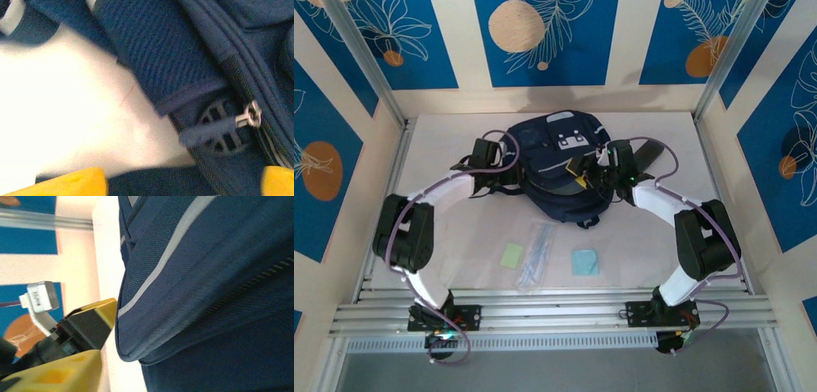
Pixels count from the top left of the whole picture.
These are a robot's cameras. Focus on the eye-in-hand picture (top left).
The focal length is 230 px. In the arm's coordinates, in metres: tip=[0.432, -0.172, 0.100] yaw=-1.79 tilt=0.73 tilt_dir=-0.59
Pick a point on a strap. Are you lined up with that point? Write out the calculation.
Strap: pixel (152, 187)
Where the gripper would land if lowered straight down: (152, 164)
Gap right in the picture ≈ -0.001 m
Gap up in the picture ≈ -0.016 m
Picture right, in the arm's axes = (cos(yaw), sin(yaw)) = (cos(-1.79), sin(-1.79)) = (-0.217, -0.976)
Picture up, in the arm's axes = (-sin(yaw), cos(yaw)) = (0.976, -0.217)
Move = gap right · picture right + gap up · picture up = -0.001 · (-0.217, -0.976) + (-0.016) · (0.976, -0.217) = (-0.015, 0.004) m
New position = tip + move = (0.432, -0.172) + (-0.015, 0.004) = (0.417, -0.168) m
Length of the move = √((-0.015)² + 0.004²) = 0.016 m
Lined up (within 0.02 m)? 0.016 < 0.02, so yes
